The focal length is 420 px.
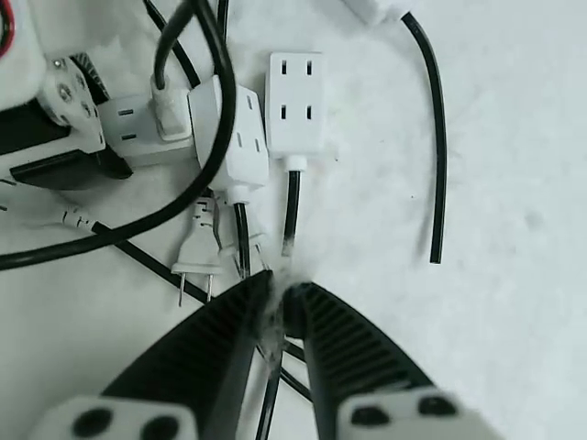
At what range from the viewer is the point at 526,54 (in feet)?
0.718

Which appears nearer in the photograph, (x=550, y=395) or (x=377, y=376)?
(x=377, y=376)

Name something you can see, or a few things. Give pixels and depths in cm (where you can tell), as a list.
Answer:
- loose two-prong plug (197, 248): 19.3 cm
- thin black cord (243, 234)
- separate cord (440, 138)
- flat outlet block (295, 102): 19.4 cm

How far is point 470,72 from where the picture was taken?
0.713ft

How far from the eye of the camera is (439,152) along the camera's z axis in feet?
0.693

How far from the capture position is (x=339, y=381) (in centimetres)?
8.7

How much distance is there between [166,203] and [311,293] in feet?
0.363

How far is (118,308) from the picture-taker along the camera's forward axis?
8.01 inches

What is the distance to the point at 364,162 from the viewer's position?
212mm

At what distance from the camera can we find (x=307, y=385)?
201 millimetres

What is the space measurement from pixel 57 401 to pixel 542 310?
240 mm

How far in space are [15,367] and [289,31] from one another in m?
0.214

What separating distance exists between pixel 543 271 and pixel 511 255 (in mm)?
18

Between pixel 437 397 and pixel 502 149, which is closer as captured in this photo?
pixel 437 397

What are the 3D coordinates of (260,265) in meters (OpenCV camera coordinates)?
(-0.014, 0.025, 0.207)

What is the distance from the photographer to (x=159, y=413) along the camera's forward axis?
72mm

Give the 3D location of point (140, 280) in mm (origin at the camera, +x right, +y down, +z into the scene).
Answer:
(-72, 33, 205)

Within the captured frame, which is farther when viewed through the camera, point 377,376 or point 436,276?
point 436,276
